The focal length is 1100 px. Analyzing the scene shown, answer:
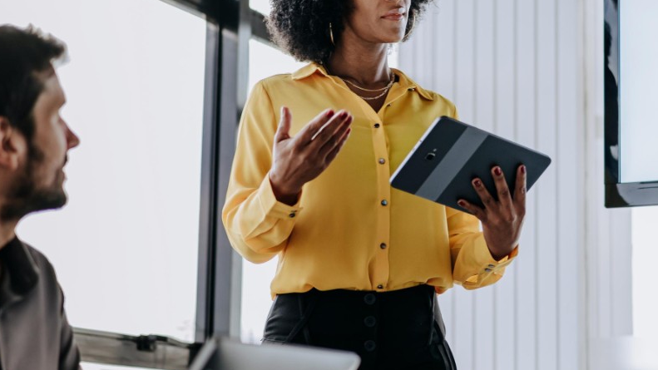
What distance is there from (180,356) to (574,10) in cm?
171

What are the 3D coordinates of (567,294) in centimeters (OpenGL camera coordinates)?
(78, -36, -357)

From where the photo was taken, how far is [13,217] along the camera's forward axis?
4.68ft

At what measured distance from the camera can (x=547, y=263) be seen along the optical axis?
11.9 ft

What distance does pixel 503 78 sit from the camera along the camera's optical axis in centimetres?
380

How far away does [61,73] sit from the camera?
3083 mm

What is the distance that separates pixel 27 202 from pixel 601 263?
2.53m

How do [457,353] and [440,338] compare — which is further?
[457,353]

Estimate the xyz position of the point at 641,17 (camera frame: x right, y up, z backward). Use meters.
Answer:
(0.82, 0.44, -2.89)

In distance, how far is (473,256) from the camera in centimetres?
219

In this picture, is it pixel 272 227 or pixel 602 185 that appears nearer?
pixel 272 227

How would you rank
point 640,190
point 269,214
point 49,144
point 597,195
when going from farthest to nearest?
point 597,195 → point 640,190 → point 269,214 → point 49,144

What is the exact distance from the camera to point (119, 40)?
3.36 m

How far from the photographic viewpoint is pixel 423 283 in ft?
7.05

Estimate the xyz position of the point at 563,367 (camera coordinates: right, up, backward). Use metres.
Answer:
(0.76, -0.59, -3.54)

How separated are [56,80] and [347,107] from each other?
89 cm

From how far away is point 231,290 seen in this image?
368cm

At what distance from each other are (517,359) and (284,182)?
1.86 metres

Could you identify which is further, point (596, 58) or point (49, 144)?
point (596, 58)

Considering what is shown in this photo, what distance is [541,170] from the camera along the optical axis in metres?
2.17

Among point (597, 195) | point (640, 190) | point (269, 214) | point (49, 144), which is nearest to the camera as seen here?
point (49, 144)

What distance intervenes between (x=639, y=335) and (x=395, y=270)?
1.66m

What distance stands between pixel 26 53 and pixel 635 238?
2558 millimetres
